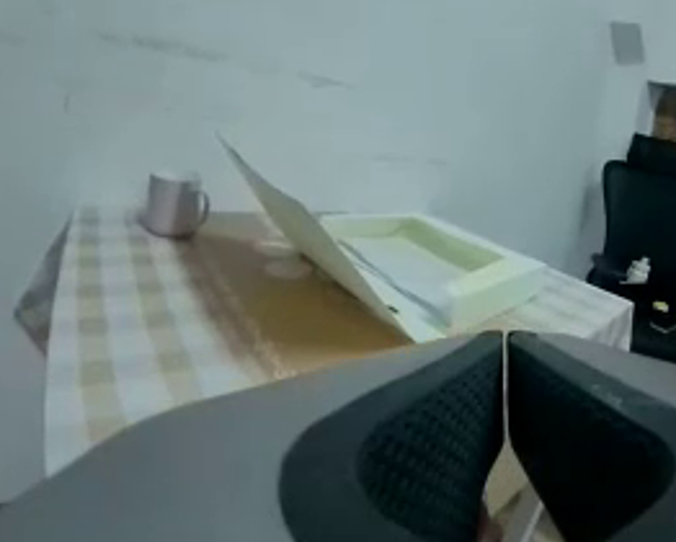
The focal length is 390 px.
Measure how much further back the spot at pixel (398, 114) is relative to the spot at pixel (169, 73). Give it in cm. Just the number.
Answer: 23.8
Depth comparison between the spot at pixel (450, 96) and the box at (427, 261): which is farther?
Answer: spot at pixel (450, 96)
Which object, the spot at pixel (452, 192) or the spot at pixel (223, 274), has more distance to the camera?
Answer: spot at pixel (452, 192)
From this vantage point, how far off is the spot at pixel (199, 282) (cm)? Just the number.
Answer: 54.5
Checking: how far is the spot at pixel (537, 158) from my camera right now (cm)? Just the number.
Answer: 122.4
